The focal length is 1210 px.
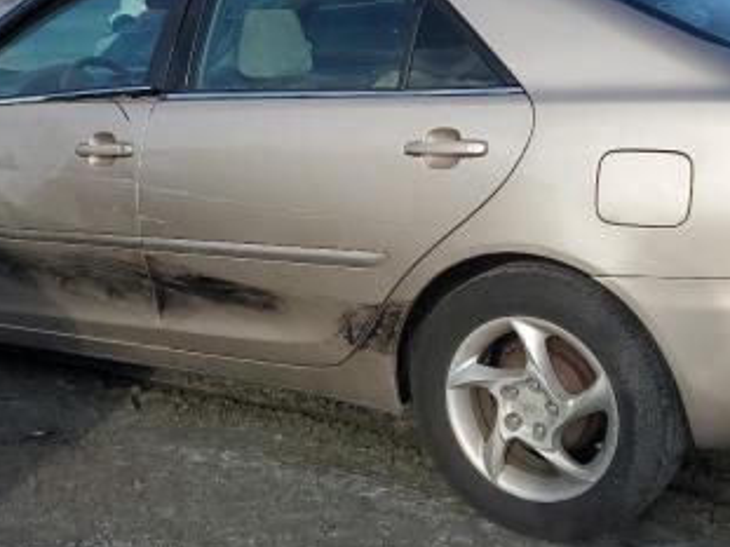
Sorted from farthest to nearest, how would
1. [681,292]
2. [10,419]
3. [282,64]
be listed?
1. [10,419]
2. [282,64]
3. [681,292]

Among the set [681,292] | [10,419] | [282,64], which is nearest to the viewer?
[681,292]

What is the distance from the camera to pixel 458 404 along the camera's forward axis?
10.6 feet

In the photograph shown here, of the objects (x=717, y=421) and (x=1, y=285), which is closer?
(x=717, y=421)

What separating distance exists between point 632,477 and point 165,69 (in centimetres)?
186

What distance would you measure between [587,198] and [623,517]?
806mm

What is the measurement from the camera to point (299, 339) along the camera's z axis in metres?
3.48

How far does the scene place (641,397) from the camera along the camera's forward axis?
2919 millimetres

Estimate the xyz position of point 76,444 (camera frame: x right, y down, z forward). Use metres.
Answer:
(-0.92, 0.55, 3.94)

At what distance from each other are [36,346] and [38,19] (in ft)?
3.63

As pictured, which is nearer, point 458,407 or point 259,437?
point 458,407

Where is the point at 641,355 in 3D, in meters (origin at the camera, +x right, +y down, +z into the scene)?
(0.67, 0.20, 2.92)

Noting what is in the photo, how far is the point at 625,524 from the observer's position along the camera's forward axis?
10.1 ft

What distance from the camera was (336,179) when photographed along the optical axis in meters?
3.26

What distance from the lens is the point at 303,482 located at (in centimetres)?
358

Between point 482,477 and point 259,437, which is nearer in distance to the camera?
point 482,477

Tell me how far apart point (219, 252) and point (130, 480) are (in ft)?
2.42

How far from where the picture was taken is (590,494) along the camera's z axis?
3038 millimetres

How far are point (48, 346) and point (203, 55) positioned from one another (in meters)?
1.16

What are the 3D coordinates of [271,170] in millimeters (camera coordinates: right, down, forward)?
(-260, -288, 3383)

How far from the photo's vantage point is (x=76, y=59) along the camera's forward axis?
159 inches

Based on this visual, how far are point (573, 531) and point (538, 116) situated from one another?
3.46 feet

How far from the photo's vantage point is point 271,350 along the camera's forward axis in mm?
3555
